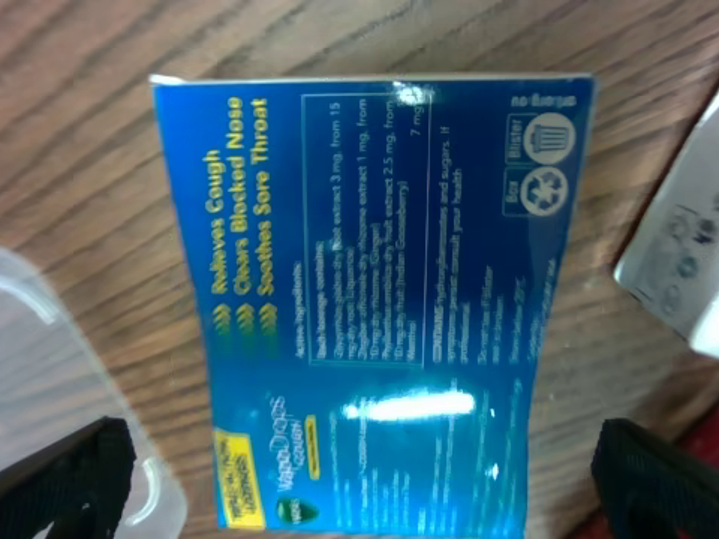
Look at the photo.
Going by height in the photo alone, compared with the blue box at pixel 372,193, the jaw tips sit lower.
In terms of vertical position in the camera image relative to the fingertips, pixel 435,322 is further up.
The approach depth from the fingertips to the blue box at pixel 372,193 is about 17 mm.
